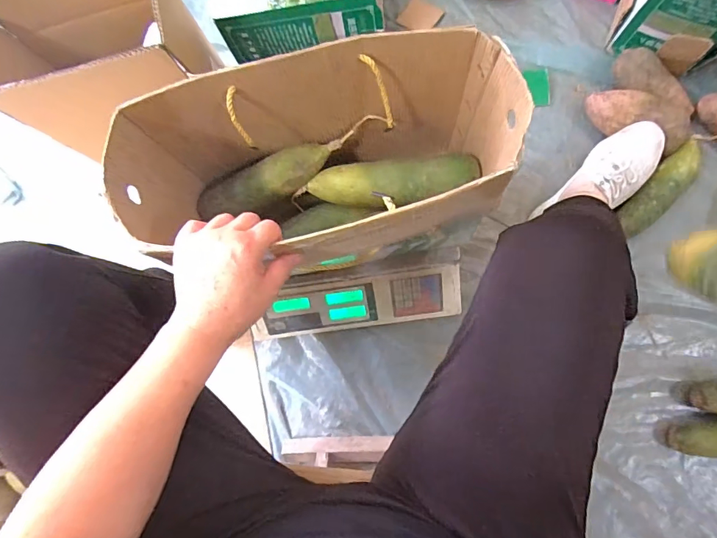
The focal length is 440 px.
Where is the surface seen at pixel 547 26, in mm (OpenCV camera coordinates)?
(340, -435, 784)

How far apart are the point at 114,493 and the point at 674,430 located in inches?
29.55

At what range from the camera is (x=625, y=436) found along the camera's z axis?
67.1 cm

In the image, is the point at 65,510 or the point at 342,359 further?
the point at 342,359

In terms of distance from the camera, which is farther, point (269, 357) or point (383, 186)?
point (269, 357)

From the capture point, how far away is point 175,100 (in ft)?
1.40

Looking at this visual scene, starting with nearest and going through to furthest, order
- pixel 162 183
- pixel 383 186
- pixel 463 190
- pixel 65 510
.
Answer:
pixel 65 510
pixel 463 190
pixel 162 183
pixel 383 186

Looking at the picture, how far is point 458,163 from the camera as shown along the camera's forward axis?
524 mm

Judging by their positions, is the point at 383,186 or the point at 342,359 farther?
the point at 342,359

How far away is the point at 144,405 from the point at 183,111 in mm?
297

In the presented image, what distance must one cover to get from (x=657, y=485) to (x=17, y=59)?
1139mm

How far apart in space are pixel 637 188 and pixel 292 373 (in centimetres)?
61.5

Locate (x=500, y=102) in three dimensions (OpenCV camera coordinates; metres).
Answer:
(0.144, -0.169, 0.442)

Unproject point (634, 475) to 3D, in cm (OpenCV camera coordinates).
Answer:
(42.2, 31.5, 66.6)

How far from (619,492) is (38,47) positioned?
1098 millimetres

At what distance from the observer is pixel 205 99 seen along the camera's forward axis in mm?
442

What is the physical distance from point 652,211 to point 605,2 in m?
0.40

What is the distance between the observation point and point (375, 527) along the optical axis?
33.1 cm

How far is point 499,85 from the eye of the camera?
1.405 ft

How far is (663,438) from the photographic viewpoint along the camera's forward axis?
0.67 m

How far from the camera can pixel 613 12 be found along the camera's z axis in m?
0.77

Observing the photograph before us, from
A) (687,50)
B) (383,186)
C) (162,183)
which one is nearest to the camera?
(162,183)

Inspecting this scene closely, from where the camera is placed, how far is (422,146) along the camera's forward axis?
622 millimetres
